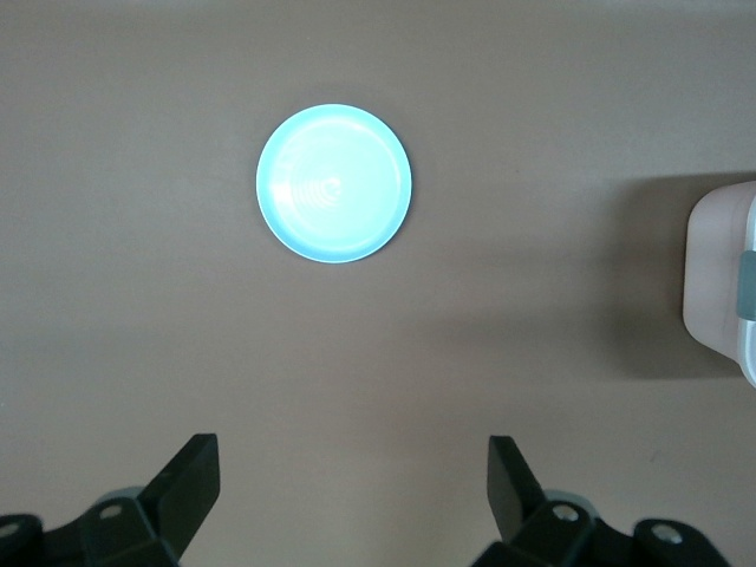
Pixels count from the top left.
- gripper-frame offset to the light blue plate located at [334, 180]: left 48 mm, up 159 mm and forward 409 mm
